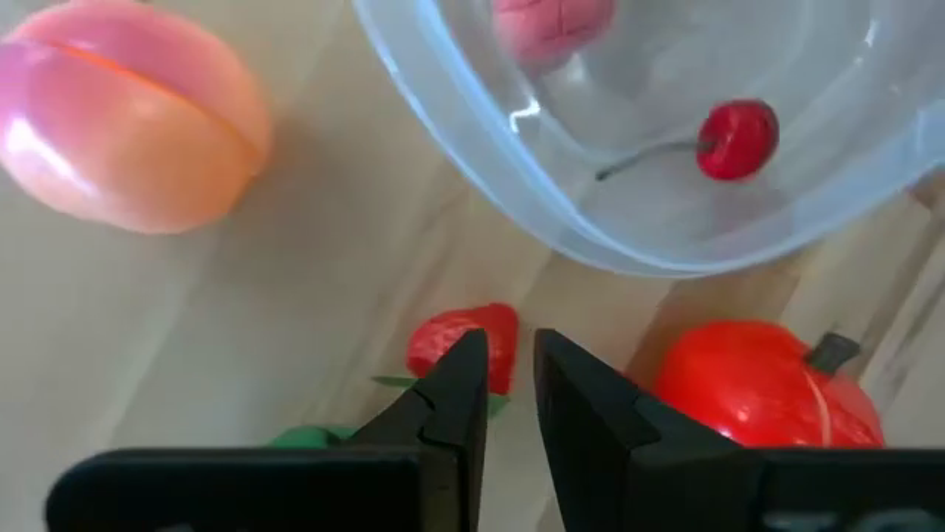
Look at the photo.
(1) From the camera's view, would pushing the small strawberry at (502, 331) on its left side make it slide toward the cherry at (737, 139)?
Solution: Yes.
(2) If a scanner read the photo column by column starting from the right, which would it reach first: the small strawberry at (502, 331) or the cherry at (737, 139)?
Solution: The cherry.
